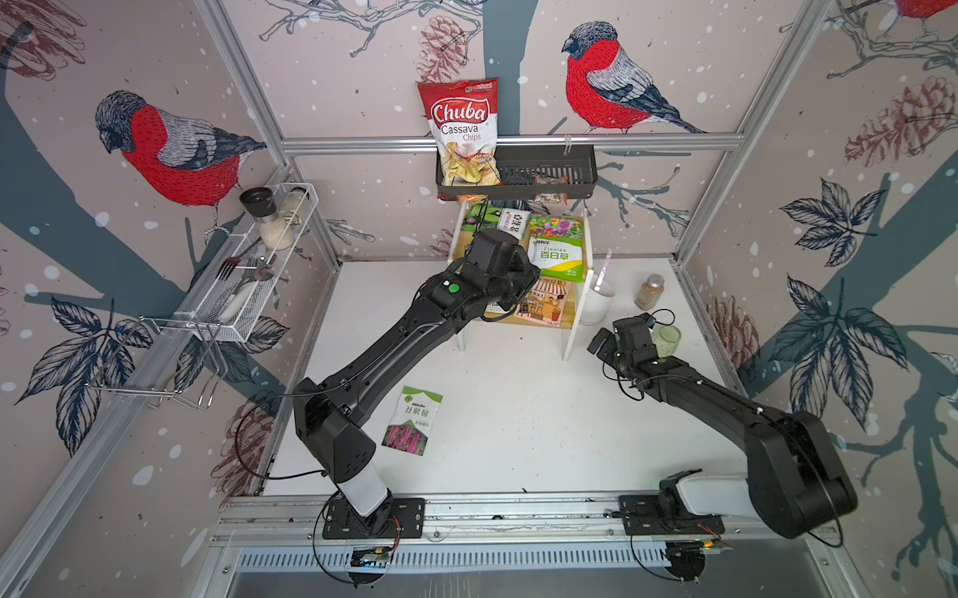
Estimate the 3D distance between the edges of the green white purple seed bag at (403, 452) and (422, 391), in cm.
14.5
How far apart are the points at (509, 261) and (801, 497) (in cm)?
46.4
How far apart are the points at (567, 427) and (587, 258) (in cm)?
41.8
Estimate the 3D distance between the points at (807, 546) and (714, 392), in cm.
49.4
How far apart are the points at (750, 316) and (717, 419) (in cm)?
57.6
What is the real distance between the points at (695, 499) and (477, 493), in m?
0.421
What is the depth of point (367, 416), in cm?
44.6
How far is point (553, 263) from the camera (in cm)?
74.9
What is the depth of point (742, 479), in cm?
50.4
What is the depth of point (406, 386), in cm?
94.0
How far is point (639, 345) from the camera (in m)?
0.699
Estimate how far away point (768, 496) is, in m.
0.437
